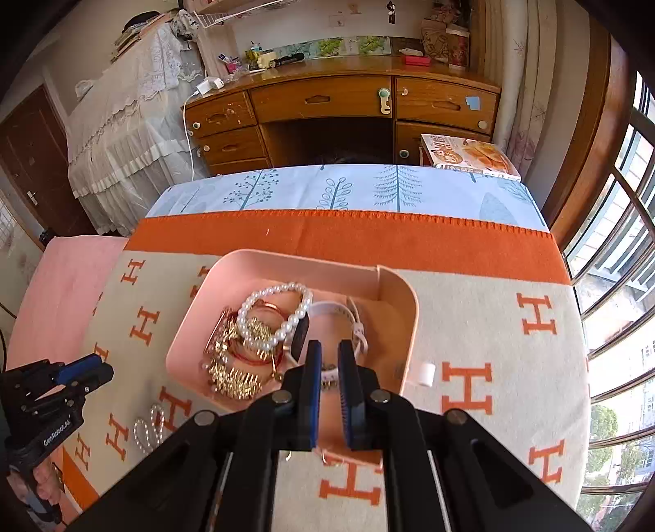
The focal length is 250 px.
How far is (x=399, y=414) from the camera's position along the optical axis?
68mm

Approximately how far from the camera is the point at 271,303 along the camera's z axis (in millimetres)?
227

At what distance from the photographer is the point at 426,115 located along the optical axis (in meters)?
0.615

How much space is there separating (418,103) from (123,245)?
1.014 metres

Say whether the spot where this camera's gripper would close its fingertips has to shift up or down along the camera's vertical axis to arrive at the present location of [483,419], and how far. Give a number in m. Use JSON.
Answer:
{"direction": "down", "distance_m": 0.071}

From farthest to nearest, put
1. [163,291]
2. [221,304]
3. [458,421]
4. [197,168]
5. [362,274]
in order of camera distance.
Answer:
[197,168] > [163,291] > [221,304] > [362,274] > [458,421]

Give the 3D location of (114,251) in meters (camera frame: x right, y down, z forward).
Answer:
(-0.674, -0.096, 0.569)

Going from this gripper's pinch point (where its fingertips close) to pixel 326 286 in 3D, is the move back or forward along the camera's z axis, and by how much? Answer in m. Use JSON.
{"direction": "forward", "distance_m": 0.092}

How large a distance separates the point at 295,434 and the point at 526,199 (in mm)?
392

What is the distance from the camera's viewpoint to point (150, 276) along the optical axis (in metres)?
0.285

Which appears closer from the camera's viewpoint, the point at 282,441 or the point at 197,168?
the point at 282,441

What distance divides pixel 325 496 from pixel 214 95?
1.099 meters

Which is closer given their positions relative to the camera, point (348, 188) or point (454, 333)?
point (454, 333)

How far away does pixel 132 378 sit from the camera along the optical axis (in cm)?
20.6

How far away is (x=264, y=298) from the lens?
0.234 meters

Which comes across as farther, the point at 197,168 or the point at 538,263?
the point at 197,168

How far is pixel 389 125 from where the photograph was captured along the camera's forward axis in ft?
2.572

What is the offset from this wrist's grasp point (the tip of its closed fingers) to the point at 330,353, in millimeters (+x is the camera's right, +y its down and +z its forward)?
(0, 22, 69)

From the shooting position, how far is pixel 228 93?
0.664 m

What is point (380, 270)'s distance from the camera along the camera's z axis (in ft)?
0.590

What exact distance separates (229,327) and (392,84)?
77.8cm

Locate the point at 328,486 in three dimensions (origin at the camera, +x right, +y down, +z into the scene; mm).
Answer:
(0, 152, 141)

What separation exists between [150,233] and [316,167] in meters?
0.294

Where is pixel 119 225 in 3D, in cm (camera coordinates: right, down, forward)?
(-148.7, -40.3, 128.8)

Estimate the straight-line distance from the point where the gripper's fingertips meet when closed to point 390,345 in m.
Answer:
0.081

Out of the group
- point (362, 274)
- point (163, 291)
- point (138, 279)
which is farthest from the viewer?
point (138, 279)

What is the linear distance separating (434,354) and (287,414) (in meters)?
0.149
